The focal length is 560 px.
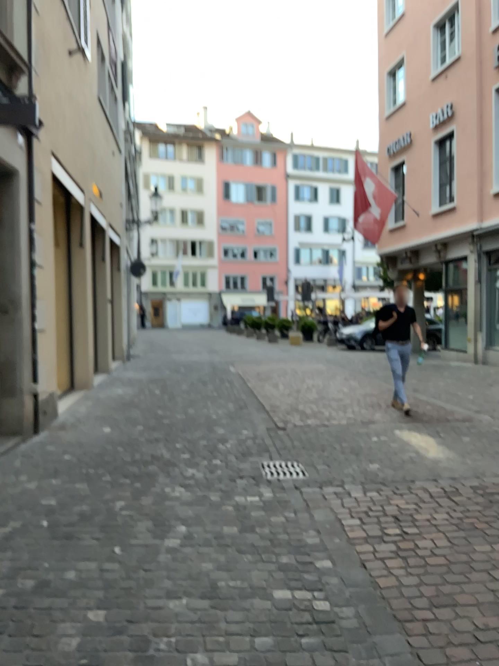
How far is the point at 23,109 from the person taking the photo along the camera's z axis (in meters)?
4.53

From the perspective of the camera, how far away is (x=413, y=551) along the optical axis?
9.78ft

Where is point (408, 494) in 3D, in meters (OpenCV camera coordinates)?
(1.10, 1.16, 3.85)

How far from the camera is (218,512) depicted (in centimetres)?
354

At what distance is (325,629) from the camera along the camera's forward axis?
7.60ft

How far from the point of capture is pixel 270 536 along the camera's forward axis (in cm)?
319

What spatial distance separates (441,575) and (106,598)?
1.59 metres

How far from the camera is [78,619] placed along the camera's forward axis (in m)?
2.31

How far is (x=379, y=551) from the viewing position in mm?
2998

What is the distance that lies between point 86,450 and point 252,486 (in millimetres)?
1706

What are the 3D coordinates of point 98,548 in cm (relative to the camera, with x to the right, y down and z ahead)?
(-80, 119, 297)

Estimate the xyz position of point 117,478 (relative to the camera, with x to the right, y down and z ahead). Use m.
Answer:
(-0.98, 1.14, 4.16)

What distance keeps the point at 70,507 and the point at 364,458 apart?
7.94 feet

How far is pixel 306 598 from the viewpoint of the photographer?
100 inches

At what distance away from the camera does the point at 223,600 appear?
8.16 feet
